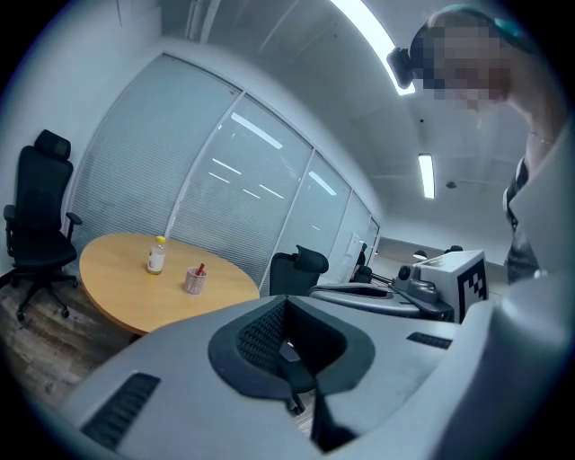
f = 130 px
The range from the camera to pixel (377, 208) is 10 feet.
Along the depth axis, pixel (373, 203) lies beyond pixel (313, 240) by 3 feet.
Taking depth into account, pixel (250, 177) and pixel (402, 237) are 13 feet apart.
